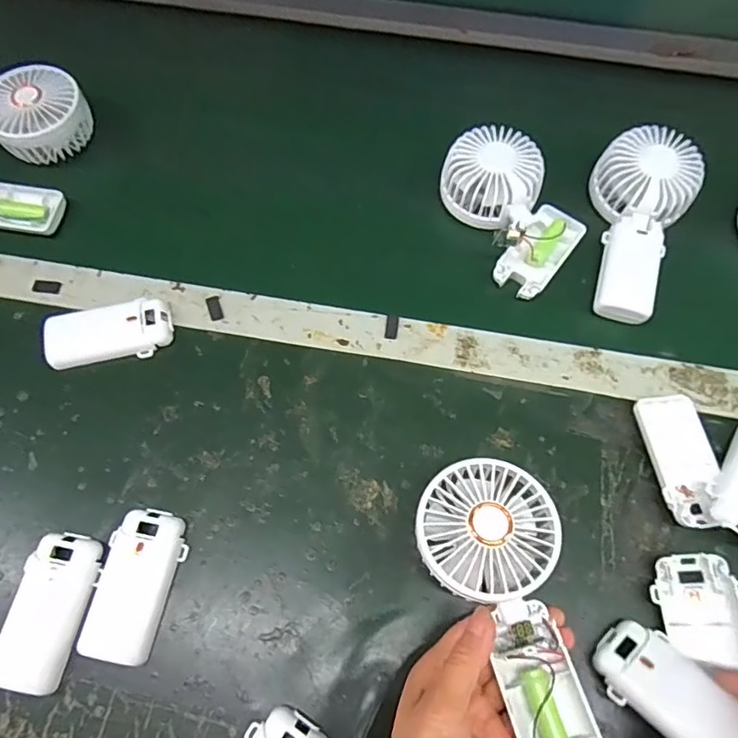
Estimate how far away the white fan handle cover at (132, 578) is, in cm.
34.0
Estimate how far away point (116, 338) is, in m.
0.399
